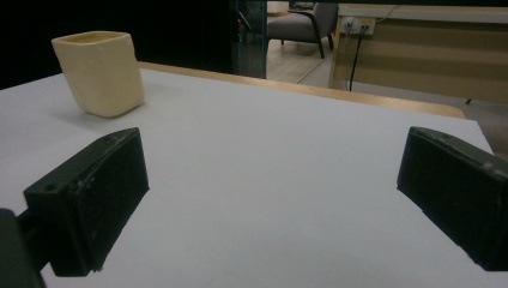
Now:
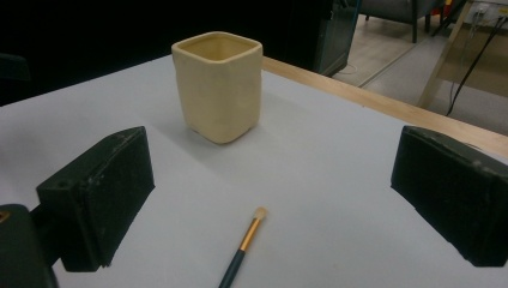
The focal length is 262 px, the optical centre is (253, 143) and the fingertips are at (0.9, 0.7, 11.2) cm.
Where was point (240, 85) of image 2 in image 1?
[113, 64]
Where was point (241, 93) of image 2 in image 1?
[115, 68]
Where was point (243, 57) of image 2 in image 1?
[112, 41]
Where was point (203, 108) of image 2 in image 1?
[87, 86]
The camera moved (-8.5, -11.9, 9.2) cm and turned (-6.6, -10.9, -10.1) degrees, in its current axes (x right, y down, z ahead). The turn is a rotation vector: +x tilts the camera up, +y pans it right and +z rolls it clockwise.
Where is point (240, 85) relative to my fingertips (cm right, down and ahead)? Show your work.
In image 1: (113, 64)
Lens distortion: small
Without the rotation = (113, 64) rotated by (6.6, 10.9, 10.1) degrees = (185, 18)
Disparity in y = 18 − 85 = -67 px
Pixels from centre = 18 − 143 = -125 px
Depth = (focal length × move down − pixels from centre × move ahead) / disparity = (262 × (-11.9) − (-125) × 9.2) / (-67) = (-3117.8 − (-1150)) / (-67) = -1967.8 / (-67) = 29.4 cm
Right of the camera = (x − centre x) × depth / focal length = (240 − 253) × 29.4 / 262 = -1.5 cm
Down from the camera = (y − centre y) × depth / focal length = (85 − 143) × 29.4 / 262 = -6.5 cm
Offset = (right, down, depth) − fingertips = (-1.5, -6.5, 29.4) − (0.9, 0.7, 11.2) = (-2.4, -7.2, 18.2) cm
Between the fingers? no
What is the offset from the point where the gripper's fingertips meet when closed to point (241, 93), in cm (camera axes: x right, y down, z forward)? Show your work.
In image 1: (115, 68)
Lens distortion: small
Without the rotation = (115, 68) rotated by (6.6, 10.9, 10.1) degrees = (186, 23)
Disparity in y = 23 − 93 = -70 px
Pixels from centre = 23 − 143 = -120 px
Depth = (focal length × move down − pixels from centre × move ahead) / disparity = (262 × (-11.9) − (-120) × 9.2) / (-70) = (-3117.8 − (-1104)) / (-70) = -2013.8 / (-70) = 28.8 cm
Right of the camera = (x − centre x) × depth / focal length = (241 − 253) × 28.8 / 262 = -1.3 cm
Down from the camera = (y − centre y) × depth / focal length = (93 − 143) × 28.8 / 262 = -5.5 cm
Offset = (right, down, depth) − fingertips = (-1.3, -5.5, 28.8) − (0.9, 0.7, 11.2) = (-2.2, -6.2, 17.6) cm
Between the fingers? no
